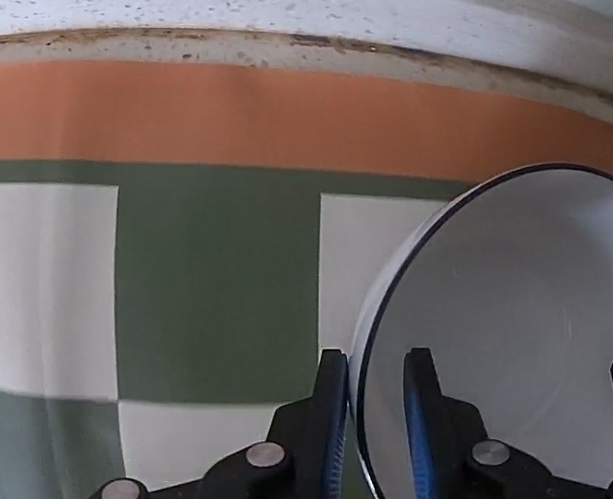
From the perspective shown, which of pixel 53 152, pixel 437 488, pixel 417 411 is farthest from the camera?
pixel 53 152

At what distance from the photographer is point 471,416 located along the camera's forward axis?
3.47 inches

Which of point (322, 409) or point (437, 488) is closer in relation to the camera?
point (437, 488)

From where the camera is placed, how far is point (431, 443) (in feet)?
0.26

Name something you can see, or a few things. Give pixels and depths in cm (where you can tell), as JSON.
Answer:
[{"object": "checked table", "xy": [21, 271], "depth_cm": 15.6}, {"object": "white bowl", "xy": [531, 325]}]

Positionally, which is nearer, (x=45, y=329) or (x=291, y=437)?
(x=291, y=437)

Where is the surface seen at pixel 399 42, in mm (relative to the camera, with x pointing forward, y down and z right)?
(170, -81, 35)

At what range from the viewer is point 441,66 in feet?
0.58

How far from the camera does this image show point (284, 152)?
170mm

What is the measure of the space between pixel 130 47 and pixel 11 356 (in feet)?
0.41

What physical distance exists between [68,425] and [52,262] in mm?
62

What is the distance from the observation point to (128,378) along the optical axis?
0.532 ft

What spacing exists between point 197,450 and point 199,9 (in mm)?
161

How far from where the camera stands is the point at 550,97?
186mm

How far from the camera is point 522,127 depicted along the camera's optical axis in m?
0.18

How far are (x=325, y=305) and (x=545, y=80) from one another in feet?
0.46

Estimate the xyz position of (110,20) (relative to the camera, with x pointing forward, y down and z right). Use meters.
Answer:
(0.153, -0.084, -0.076)

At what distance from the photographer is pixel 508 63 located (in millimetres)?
178
